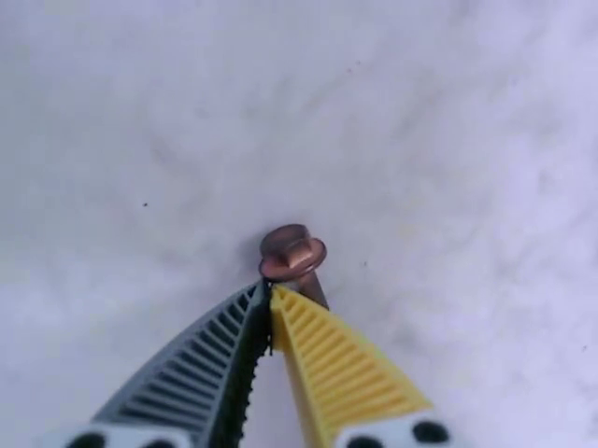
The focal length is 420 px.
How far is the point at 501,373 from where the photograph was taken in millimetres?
156

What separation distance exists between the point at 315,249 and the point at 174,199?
4.5 centimetres

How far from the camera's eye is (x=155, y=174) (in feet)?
0.406

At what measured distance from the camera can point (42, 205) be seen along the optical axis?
0.404ft

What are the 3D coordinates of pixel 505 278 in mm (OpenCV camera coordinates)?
(69, 18, 144)

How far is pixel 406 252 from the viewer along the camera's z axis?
13.7 centimetres

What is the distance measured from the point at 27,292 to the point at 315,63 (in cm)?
11.1

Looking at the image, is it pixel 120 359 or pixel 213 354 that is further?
pixel 120 359

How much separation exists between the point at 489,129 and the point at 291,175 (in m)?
0.061

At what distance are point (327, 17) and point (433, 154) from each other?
50 millimetres

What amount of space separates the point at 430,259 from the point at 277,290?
0.052 m

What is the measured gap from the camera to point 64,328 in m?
0.134

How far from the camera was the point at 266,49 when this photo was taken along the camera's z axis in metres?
0.117

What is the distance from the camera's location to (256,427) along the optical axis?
0.152m

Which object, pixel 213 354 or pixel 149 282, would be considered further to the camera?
pixel 149 282

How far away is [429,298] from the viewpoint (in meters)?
0.143

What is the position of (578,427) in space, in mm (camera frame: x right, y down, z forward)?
(111, 80, 167)

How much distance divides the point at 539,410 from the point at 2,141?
0.670 feet

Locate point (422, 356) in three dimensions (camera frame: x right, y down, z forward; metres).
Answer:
(0.044, 0.046, 0.150)

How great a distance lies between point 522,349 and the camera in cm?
15.3
